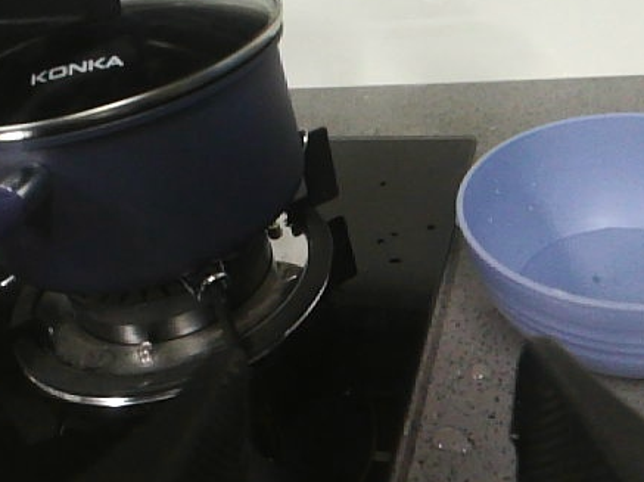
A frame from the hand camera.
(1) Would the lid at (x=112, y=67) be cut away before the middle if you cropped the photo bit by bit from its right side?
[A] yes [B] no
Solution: [B] no
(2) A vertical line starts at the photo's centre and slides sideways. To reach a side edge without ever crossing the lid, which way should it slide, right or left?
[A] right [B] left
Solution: [A] right
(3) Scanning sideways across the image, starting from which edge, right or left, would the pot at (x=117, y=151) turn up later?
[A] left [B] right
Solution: [B] right
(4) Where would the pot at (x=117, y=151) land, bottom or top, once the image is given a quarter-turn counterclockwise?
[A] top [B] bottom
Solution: [B] bottom
